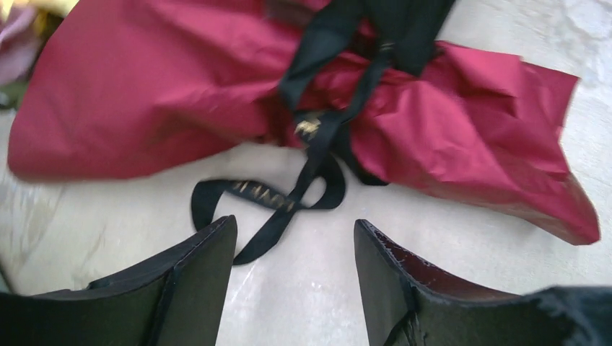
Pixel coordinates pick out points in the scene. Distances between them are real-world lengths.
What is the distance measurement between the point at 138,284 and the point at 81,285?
290 millimetres

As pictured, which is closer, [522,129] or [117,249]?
[522,129]

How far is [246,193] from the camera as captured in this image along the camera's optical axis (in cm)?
26.6

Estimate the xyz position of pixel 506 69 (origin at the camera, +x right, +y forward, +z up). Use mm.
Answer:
(127, 199, 68)

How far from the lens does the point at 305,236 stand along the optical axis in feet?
0.846

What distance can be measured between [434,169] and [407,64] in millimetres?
67

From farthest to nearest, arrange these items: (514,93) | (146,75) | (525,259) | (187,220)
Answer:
(187,220) → (525,259) → (514,93) → (146,75)

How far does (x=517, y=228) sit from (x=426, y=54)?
14.8 cm

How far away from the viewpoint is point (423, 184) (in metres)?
0.194

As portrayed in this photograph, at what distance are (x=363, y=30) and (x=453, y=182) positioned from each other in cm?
10.5

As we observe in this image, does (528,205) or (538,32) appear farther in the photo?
(538,32)

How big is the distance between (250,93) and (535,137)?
187 millimetres

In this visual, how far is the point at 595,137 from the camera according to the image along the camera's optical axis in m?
0.228

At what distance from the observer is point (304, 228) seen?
0.259m

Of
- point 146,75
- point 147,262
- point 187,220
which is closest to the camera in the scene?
point 147,262

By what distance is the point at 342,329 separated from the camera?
0.247 m

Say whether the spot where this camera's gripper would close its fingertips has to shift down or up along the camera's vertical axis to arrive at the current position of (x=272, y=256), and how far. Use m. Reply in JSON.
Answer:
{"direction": "down", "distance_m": 0.045}

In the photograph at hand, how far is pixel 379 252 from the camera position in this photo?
3.90 inches

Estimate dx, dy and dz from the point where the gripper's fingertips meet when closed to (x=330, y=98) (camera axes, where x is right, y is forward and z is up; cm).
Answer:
(2.0, 3.6, 6.9)

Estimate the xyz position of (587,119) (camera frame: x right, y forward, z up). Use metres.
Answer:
(0.207, 0.230, 0.041)

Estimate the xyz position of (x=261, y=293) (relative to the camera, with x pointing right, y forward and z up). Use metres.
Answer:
(-0.041, 0.261, -0.100)

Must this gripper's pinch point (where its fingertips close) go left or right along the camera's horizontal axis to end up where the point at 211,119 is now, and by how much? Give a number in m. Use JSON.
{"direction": "left", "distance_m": 0.048}

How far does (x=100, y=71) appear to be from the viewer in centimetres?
18.1

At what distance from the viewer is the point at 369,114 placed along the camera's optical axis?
7.45 inches

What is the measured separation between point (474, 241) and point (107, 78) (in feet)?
0.893

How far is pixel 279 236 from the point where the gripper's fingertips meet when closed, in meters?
0.116

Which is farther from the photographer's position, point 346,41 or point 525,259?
point 525,259
